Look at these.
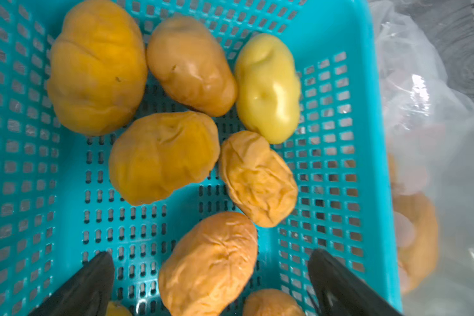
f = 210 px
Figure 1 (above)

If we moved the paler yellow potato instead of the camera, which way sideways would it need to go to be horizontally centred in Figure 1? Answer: right
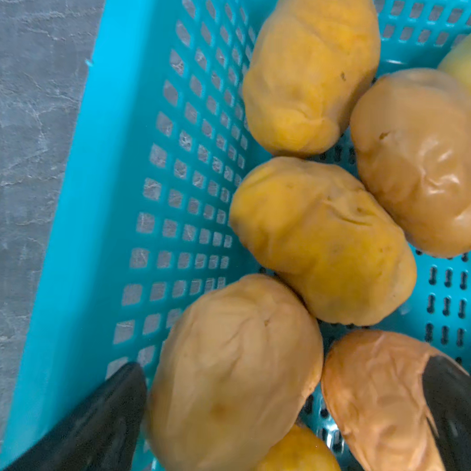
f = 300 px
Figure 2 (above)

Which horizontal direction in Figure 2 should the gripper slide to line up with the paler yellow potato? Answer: right
